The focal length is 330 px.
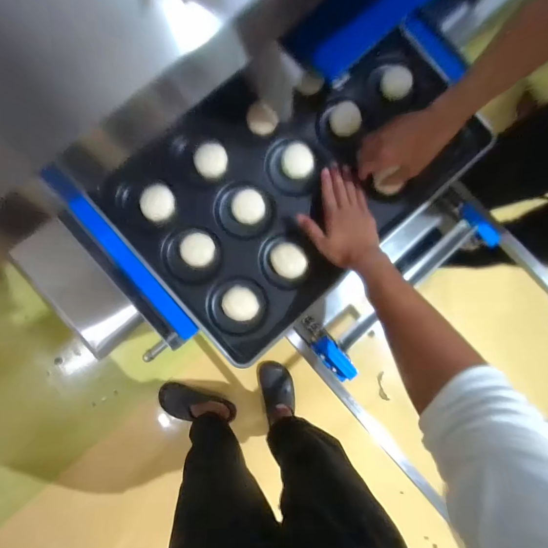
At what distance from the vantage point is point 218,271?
0.561m

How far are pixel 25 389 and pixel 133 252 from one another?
1.191 metres

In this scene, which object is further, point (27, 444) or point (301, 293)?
point (27, 444)

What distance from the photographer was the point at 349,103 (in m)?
0.569

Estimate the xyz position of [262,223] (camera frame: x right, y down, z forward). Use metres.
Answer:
(-0.021, -0.087, 0.566)

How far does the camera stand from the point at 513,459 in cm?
23.1

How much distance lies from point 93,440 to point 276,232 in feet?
4.045

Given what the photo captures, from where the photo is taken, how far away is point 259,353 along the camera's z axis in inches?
21.19

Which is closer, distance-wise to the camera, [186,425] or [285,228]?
[285,228]

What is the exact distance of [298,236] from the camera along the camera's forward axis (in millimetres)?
564

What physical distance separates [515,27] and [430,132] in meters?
0.137

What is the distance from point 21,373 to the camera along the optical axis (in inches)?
51.08

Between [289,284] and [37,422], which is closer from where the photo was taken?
[289,284]

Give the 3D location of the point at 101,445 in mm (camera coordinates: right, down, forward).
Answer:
(-671, 669, 1276)

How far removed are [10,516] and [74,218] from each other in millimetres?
1370

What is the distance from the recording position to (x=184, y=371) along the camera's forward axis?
48.74 inches

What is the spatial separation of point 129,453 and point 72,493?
0.847 feet

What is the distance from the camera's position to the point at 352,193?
0.540 metres

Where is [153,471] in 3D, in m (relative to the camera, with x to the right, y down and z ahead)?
(-0.469, 0.767, 1.270)

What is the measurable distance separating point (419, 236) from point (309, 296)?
26.3 centimetres

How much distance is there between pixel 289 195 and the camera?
0.572 metres
